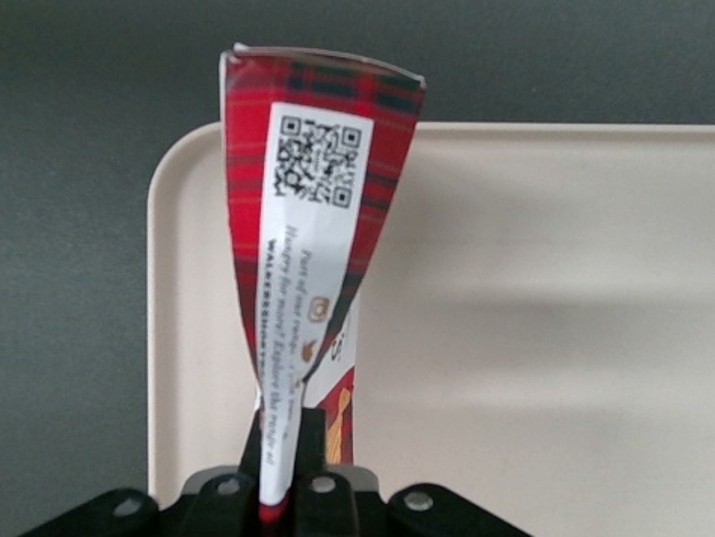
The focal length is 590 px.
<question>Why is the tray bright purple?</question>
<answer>It isn't purple; it's cream-coloured.</answer>
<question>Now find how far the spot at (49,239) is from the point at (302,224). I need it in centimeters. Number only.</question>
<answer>16.6</answer>
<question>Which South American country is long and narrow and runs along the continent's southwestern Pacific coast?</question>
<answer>The country is Chile.</answer>
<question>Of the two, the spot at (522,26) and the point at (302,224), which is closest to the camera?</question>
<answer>point at (302,224)</answer>
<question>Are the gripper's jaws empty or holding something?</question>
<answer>Holding something</answer>
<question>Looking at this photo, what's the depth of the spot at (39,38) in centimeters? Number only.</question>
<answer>23.3</answer>
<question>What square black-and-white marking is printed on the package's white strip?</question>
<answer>A QR code</answer>
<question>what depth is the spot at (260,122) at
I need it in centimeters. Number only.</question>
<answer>11.3</answer>
